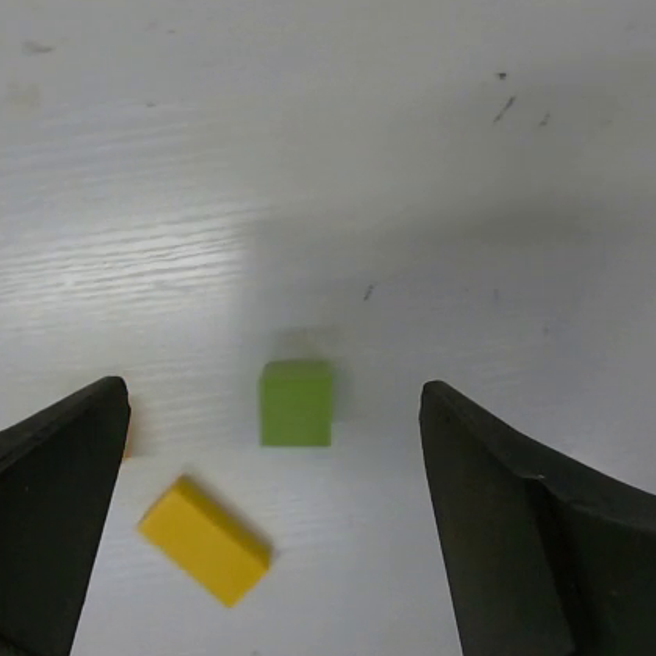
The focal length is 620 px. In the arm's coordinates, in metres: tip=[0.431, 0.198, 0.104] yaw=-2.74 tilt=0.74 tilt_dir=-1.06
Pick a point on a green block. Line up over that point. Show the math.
Green block: at (297, 402)
Where the gripper would land: (304, 336)
Error right in the image ~ 0.000 m
Error up in the image ~ -0.020 m
Image right, in the arm's axes = (cos(yaw), sin(yaw)) = (cos(-2.74), sin(-2.74)) = (-0.920, -0.391)
Image up, in the arm's axes = (-sin(yaw), cos(yaw)) = (0.391, -0.920)
Move = error right * image right + error up * image up = 0.000 * (-0.920, -0.391) + (-0.020) * (0.391, -0.920) = (-0.008, 0.018) m
New position = tip + move = (0.431, 0.198) + (-0.008, 0.018) = (0.423, 0.216) m
Distance to move = sqrt((-0.008)**2 + 0.018**2) = 0.01970 m
Already lined up (within 0.02 m)? 0.01970 < 0.02, so yes
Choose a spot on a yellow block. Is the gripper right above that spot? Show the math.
Yellow block: at (205, 539)
Where the gripper would land: (304, 336)
Error right in the image ~ -0.037 m
Error up in the image ~ -0.080 m
Image right, in the arm's axes = (cos(yaw), sin(yaw)) = (cos(-2.74), sin(-2.74)) = (-0.920, -0.391)
Image up, in the arm's axes = (-sin(yaw), cos(yaw)) = (0.391, -0.920)
Move = error right * image right + error up * image up = -0.037 * (-0.920, -0.391) + (-0.080) * (0.391, -0.920) = (0.003, 0.088) m
New position = tip + move = (0.431, 0.198) + (0.003, 0.088) = (0.434, 0.286) m
Distance to move = sqrt(0.003**2 + 0.088**2) = 0.088 m
Lined up (within 0.02 m)? 0.088 >= 0.02, so no
